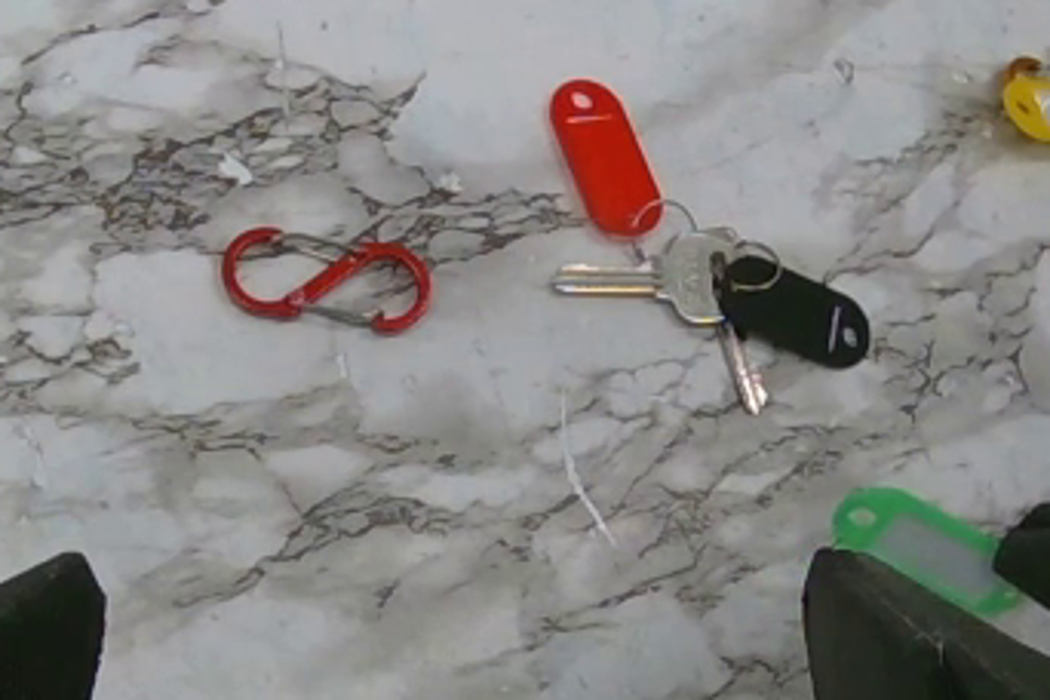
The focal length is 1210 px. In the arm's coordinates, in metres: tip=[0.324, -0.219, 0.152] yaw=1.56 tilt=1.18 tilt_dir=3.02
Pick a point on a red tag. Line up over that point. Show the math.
Red tag: at (594, 124)
Going straight down, the gripper lands at: (323, 681)
Offset right in the image ≈ 0.066 m
Offset up in the image ≈ 0.150 m
Image right, in the arm's axes = (cos(yaw), sin(yaw)) = (cos(1.56), sin(1.56)) = (0.011, 1.000)
Image up, in the arm's axes = (-sin(yaw), cos(yaw)) = (-1.000, 0.011)
Move = offset right × image right + offset up × image up = 0.066 × (0.011, 1.000) + 0.150 × (-1.000, 0.011) = (-0.149, 0.068) m
Target = tip + move = (0.324, -0.219) + (-0.149, 0.068) = (0.175, -0.151) m
Length of the move = √((-0.149)² + 0.068²) = 0.164 m
Lined up already (within 0.02 m)? 0.164 ≥ 0.02, so no
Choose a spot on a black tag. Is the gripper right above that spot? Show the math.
Black tag: at (796, 314)
Going straight down, the gripper lands at: (323, 681)
Offset right in the image ≈ 0.124 m
Offset up in the image ≈ 0.100 m
Image right, in the arm's axes = (cos(yaw), sin(yaw)) = (cos(1.56), sin(1.56)) = (0.011, 1.000)
Image up, in the arm's axes = (-sin(yaw), cos(yaw)) = (-1.000, 0.011)
Move = offset right × image right + offset up × image up = 0.124 × (0.011, 1.000) + 0.100 × (-1.000, 0.011) = (-0.099, 0.125) m
Target = tip + move = (0.324, -0.219) + (-0.099, 0.125) = (0.225, -0.094) m
Length of the move = √((-0.099)² + 0.125²) = 0.159 m
Lined up (within 0.02 m)? 0.159 ≥ 0.02, so no
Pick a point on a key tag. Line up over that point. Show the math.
Key tag: at (1048, 105)
Going straight down, the gripper lands at: (323, 681)
Offset right in the image ≈ 0.210 m
Offset up in the image ≈ 0.173 m
Image right, in the arm's axes = (cos(yaw), sin(yaw)) = (cos(1.56), sin(1.56)) = (0.011, 1.000)
Image up, in the arm's axes = (-sin(yaw), cos(yaw)) = (-1.000, 0.011)
Move = offset right × image right + offset up × image up = 0.210 × (0.011, 1.000) + 0.173 × (-1.000, 0.011) = (-0.171, 0.212) m
Target = tip + move = (0.324, -0.219) + (-0.171, 0.212) = (0.153, -0.007) m
Length of the move = √((-0.171)² + 0.212²) = 0.272 m
Lined up already (within 0.02 m)? 0.272 ≥ 0.02, so no
